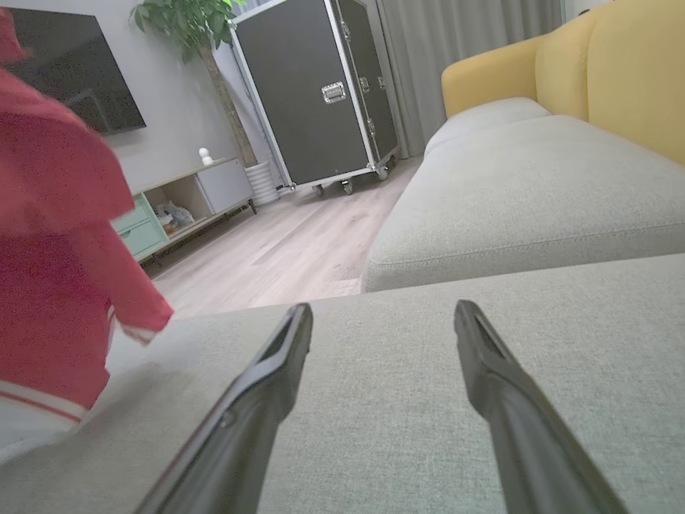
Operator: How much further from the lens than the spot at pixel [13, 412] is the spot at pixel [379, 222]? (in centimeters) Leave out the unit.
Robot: 163.5
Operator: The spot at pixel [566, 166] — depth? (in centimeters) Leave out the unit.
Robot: 61.2
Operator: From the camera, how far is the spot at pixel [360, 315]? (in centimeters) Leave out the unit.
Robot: 35.3
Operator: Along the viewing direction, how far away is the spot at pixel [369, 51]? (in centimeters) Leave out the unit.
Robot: 291.2
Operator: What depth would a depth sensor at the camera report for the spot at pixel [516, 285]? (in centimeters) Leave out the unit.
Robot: 31.9
